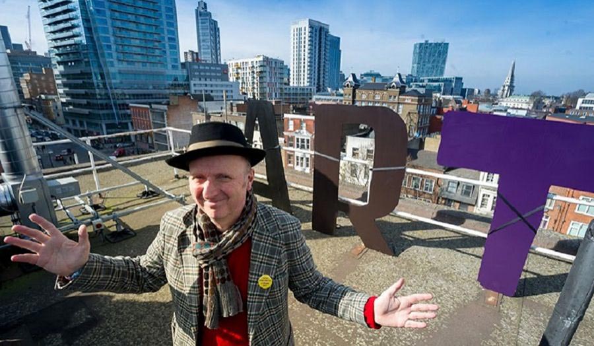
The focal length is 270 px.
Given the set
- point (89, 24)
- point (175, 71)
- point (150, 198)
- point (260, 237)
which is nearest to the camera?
point (260, 237)

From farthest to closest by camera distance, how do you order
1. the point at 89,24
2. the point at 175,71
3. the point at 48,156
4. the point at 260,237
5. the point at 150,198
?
the point at 175,71
the point at 89,24
the point at 48,156
the point at 150,198
the point at 260,237

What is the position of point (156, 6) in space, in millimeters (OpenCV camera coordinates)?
(-34355, -40470, 65812)

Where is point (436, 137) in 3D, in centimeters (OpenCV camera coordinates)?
(1894, -488, 3662)

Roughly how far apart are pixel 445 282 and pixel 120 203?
606 cm

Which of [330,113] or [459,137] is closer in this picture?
[459,137]

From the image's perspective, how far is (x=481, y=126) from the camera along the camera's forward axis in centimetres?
307

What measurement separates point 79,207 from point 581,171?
7.84 m

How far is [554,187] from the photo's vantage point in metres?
22.2

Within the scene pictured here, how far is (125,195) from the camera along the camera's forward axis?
6055 millimetres

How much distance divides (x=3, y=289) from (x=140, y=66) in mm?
74109

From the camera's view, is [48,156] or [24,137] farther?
[48,156]

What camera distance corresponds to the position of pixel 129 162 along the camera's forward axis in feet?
19.9

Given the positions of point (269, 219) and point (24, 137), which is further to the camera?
point (24, 137)

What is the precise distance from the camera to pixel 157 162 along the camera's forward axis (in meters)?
8.39

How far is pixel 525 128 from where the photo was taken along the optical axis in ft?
9.36

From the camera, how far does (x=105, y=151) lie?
142ft

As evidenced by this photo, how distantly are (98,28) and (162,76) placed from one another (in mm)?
14965

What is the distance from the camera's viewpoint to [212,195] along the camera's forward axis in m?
1.49

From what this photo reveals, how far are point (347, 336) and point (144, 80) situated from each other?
75705 mm

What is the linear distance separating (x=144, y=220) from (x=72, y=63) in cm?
7767

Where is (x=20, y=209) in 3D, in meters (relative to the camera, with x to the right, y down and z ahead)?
(-3.77, 0.50, 3.68)

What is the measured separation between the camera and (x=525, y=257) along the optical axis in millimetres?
3104
